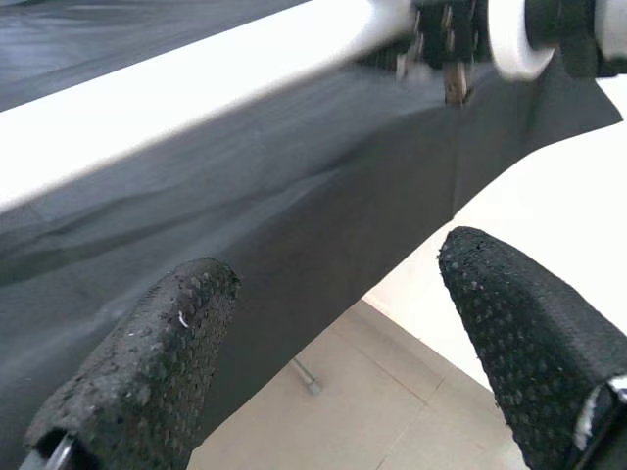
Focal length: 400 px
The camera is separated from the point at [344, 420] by 32.3 inches.
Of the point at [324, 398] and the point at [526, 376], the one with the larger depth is the point at [324, 398].
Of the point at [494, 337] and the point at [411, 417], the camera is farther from the point at [411, 417].
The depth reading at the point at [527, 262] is 3.0 inches.
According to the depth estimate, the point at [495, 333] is 3.0 inches from the camera.
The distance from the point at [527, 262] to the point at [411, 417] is 33.5 inches.
